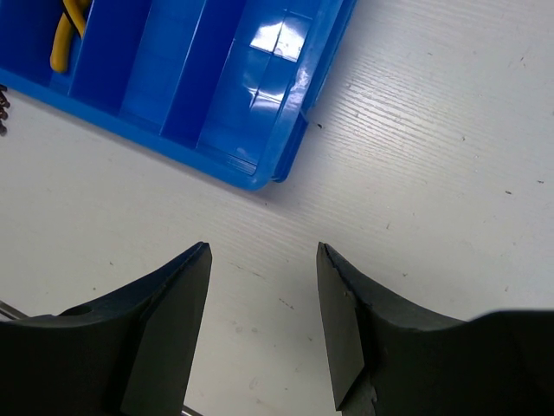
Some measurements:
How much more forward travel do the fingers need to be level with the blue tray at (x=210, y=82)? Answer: Around 17.7 centimetres to go.
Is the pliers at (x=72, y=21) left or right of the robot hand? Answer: My answer: left.
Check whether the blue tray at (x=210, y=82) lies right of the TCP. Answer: No
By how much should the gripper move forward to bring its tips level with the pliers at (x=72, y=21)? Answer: That'd be 22.9 centimetres.
